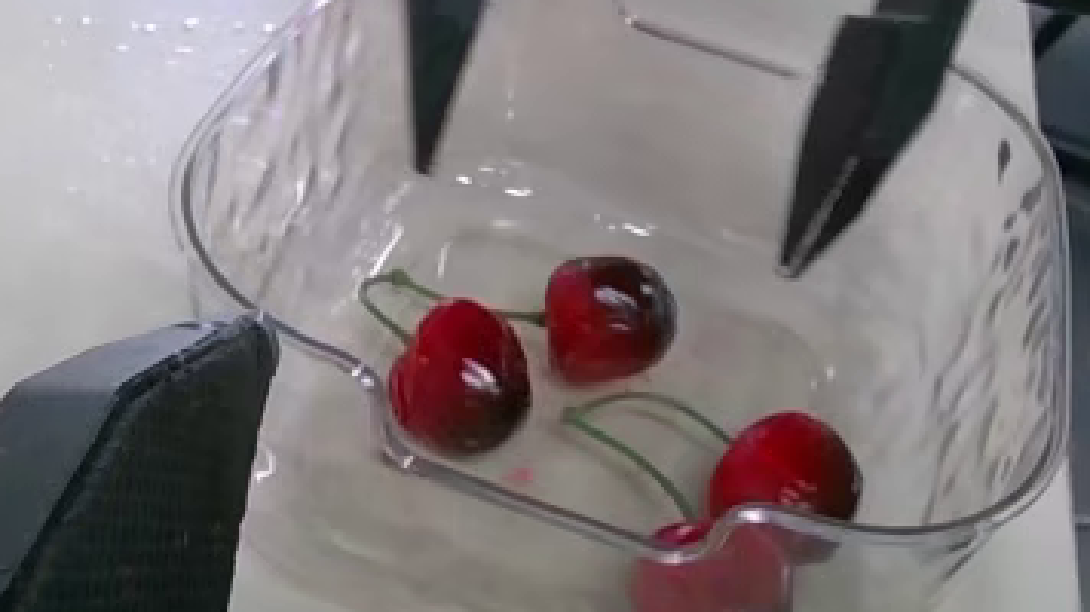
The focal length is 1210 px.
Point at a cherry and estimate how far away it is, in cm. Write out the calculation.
Pixel: (613, 307)
Edges: (546, 321), (675, 321)
Apparent span = 675 - 546 = 129 px
Real span ≈ 2.9 cm
Depth = focal length · real span / apparent span = 1210 · 2.9 / 129 = 27.2 cm
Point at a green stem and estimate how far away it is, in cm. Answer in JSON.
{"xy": [613, 399], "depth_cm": 27.5}
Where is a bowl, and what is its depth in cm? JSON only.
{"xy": [932, 380], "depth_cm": 28.7}
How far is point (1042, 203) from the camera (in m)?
0.241
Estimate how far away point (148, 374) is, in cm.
7.9
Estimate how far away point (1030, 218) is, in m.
0.245
